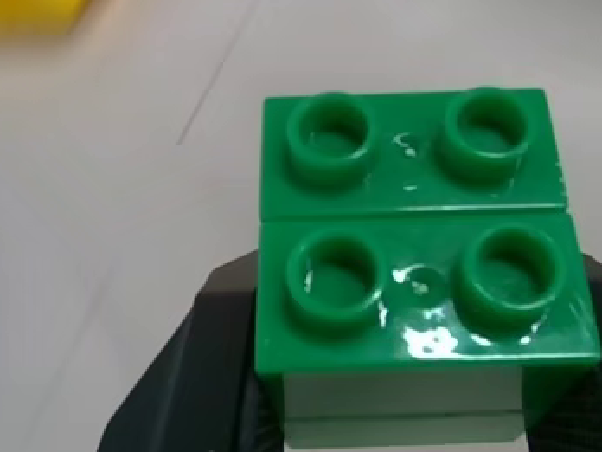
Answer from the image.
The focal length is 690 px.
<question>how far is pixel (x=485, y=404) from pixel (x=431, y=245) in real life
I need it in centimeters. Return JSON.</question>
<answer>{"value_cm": 1.9}</answer>
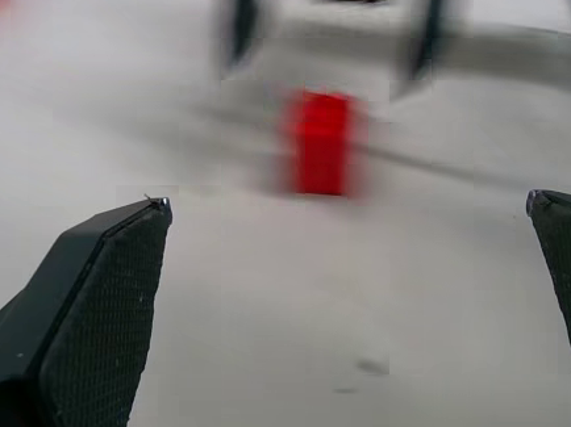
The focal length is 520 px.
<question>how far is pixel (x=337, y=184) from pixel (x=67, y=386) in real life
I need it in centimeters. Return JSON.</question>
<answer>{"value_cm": 19.3}</answer>
